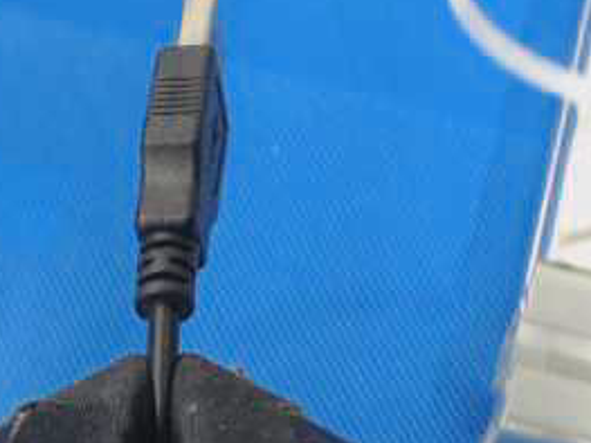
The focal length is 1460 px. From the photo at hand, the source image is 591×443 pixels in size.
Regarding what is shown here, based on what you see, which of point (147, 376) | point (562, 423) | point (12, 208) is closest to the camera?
point (147, 376)

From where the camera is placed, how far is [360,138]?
10.89 inches

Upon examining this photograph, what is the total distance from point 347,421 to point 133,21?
9.4cm

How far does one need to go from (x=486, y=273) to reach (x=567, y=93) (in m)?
0.039

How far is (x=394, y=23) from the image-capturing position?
0.292m

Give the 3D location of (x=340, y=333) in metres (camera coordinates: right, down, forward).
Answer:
(0.008, 0.020, 0.255)

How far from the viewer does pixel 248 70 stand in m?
0.284

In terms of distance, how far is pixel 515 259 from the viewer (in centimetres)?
26.5

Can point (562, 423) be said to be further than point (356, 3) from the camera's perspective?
No

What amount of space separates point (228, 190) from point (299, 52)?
35 mm

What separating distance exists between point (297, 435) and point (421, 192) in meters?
0.158

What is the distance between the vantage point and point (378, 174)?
0.894ft

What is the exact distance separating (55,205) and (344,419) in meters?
0.067

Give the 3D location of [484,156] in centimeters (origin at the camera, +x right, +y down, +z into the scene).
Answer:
(3.5, -1.2, 27.6)

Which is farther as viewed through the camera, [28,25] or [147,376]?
[28,25]

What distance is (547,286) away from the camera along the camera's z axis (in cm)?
23.0

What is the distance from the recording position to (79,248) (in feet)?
0.857

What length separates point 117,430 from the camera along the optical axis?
119mm

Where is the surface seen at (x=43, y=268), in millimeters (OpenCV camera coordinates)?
(-45, 8, 259)

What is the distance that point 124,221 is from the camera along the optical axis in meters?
0.265

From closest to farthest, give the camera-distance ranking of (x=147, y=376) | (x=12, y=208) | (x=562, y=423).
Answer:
(x=147, y=376)
(x=562, y=423)
(x=12, y=208)

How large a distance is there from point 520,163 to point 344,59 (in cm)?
3.9
